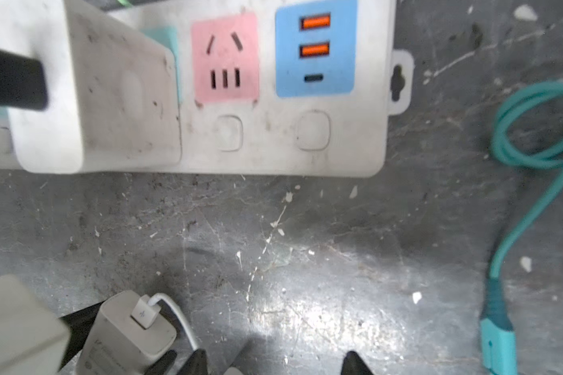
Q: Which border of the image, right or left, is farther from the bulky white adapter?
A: right
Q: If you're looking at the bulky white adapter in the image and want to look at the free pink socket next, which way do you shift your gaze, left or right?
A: right
